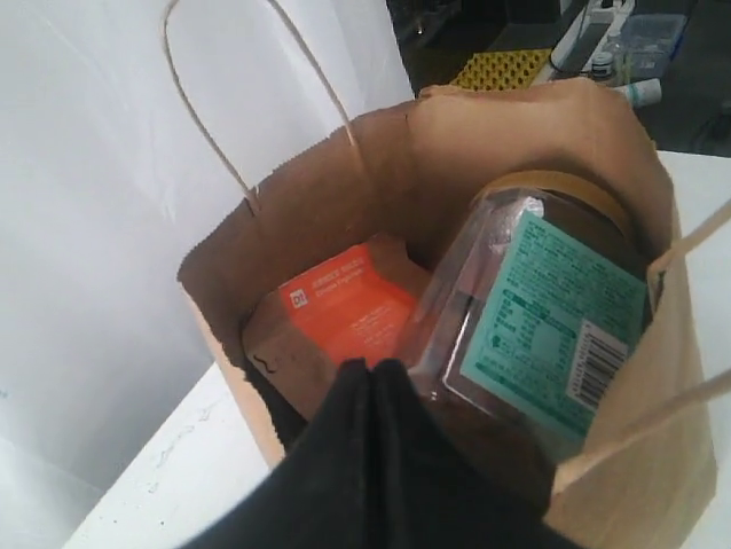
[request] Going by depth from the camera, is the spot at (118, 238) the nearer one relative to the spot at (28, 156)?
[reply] no
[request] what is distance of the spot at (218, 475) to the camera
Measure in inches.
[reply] 19.1 inches
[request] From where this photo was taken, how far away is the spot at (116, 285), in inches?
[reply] 22.4 inches
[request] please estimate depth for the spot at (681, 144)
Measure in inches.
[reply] 62.0 inches
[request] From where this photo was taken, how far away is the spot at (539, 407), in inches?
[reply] 7.6 inches
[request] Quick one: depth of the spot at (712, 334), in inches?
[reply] 17.5 inches
